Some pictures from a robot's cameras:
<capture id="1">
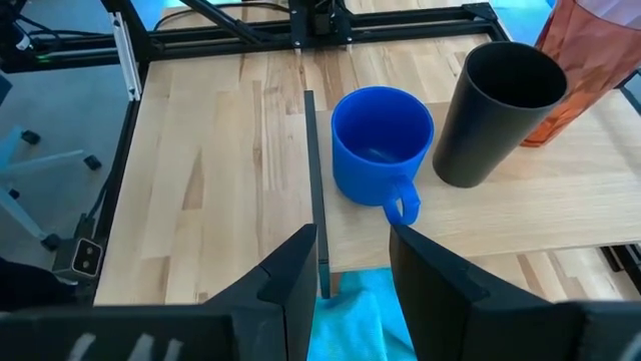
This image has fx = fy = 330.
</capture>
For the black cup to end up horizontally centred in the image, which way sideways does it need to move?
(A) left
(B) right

(A)

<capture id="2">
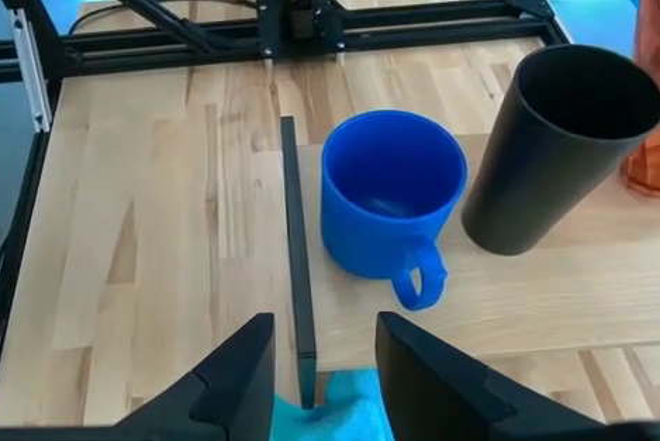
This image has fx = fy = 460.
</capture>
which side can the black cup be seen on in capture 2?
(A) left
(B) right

(B)

